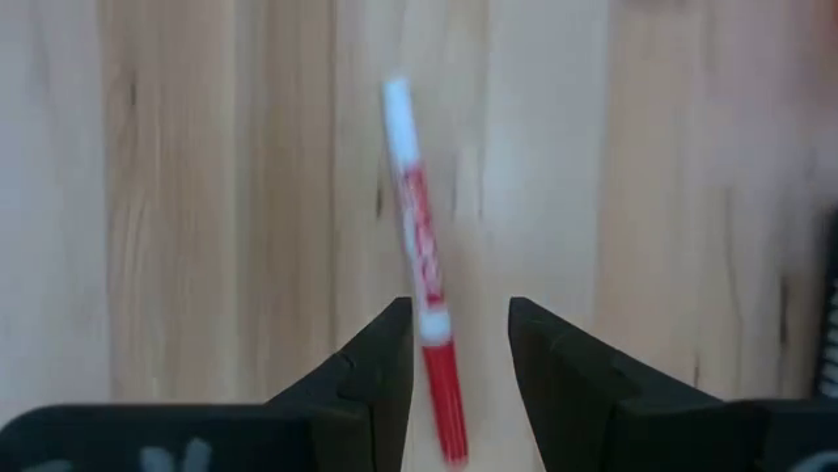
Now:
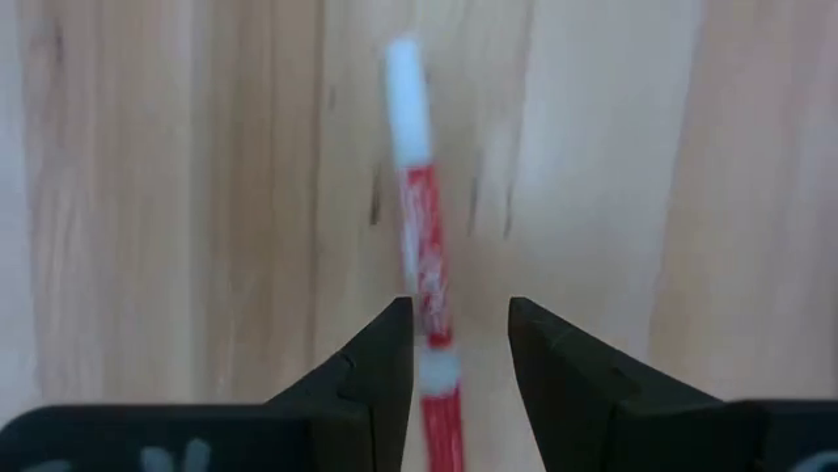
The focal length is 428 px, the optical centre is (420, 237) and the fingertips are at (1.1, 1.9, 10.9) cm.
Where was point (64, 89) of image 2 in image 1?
[136, 123]
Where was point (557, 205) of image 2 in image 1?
[516, 203]
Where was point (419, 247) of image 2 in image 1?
[415, 231]
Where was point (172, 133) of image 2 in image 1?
[220, 154]
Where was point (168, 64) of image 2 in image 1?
[216, 101]
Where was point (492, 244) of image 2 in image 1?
[471, 230]
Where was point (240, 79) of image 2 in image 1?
[271, 107]
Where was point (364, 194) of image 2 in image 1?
[371, 194]
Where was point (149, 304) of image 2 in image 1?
[202, 299]
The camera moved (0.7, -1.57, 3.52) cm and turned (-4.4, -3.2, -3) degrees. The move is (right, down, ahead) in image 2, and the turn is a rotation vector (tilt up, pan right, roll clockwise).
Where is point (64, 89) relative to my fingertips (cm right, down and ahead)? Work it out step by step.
In image 1: (136, 123)
Lens distortion: small
Without the rotation = (136, 123) rotated by (4.4, 3.2, 3) degrees = (170, 78)
Shift in x = 170 - 64 = 106 px
Pixels from centre = 170 - 420 = -250 px
Depth = (focal length * move right - pixels from centre * move ahead) / shift = (428 * 0.7 - (-250) * 3.52) / 106 = (299.6 - (-880)) / 106 = 1179.6 / 106 = 11.1 cm
Right of the camera ≈ -9.4 cm
Down from the camera ≈ -3.9 cm
From the fingertips = (right, down, depth) - fingertips = (-9.4, -3.9, 11.1) - (1.1, 1.9, 10.9) = (-10.5, -5.8, 0.2) cm
If I closed now, would that point be between the fingertips? no
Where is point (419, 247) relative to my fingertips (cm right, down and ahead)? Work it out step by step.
In image 1: (415, 231)
Lens distortion: small
Without the rotation = (415, 231) rotated by (4.4, 3.2, 3) degrees = (440, 198)
Shift in y = 198 - 247 = -49 px
Pixels from centre = 198 - 237 = -39 px
Depth = (focal length * move down - pixels from centre * move ahead) / shift = (428 * (-1.57) - (-39) * 3.52) / (-49) = (-671.96 - (-137.28)) / (-49) = -534.68 / (-49) = 10.9 cm
Right of the camera = (x - centre x) * depth / focal length = (419 - 420) * 10.9 / 428 = 0.0 cm
Down from the camera = (y - centre y) * depth / focal length = (247 - 237) * 10.9 / 428 = 0.3 cm
From the fingertips = (right, down, depth) - fingertips = (0.0, 0.3, 10.9) - (1.1, 1.9, 10.9) = (-1.1, -1.6, 0.0) cm
If I closed now, would that point be between the fingertips? maybe
